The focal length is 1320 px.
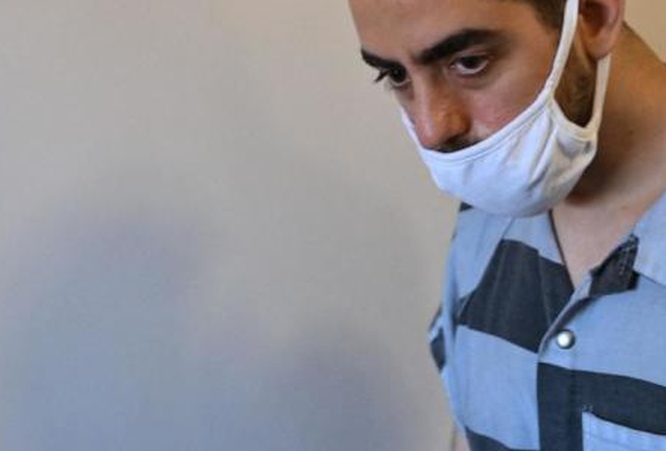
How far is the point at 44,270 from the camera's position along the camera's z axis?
1.52 meters

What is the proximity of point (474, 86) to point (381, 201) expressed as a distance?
69cm

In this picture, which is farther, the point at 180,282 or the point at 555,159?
the point at 180,282

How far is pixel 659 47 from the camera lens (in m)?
2.13

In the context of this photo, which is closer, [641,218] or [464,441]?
[641,218]

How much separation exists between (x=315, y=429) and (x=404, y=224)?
304 millimetres

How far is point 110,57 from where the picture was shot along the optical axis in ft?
5.02

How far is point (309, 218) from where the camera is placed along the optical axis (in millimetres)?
1715

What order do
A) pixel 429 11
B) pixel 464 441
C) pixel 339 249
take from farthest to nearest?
1. pixel 339 249
2. pixel 464 441
3. pixel 429 11

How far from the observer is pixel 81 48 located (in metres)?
1.51

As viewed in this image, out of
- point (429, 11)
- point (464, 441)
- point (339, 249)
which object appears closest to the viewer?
point (429, 11)

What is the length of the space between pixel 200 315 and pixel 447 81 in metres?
0.64

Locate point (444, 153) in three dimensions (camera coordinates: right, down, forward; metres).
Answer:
(0.09, -0.06, 1.11)

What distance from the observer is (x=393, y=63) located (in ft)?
3.63

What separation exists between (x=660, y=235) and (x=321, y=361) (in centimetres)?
75

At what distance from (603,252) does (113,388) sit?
0.68 meters

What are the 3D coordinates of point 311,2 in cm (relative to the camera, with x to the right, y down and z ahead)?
(-3, -28, 167)

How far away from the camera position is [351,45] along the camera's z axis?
5.61ft

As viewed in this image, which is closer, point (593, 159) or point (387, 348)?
point (593, 159)

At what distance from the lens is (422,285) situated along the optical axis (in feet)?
6.06

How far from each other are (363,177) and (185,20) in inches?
13.2

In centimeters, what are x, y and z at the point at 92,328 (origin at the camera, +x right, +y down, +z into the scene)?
(-28, 12, 156)

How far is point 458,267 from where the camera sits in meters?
1.38
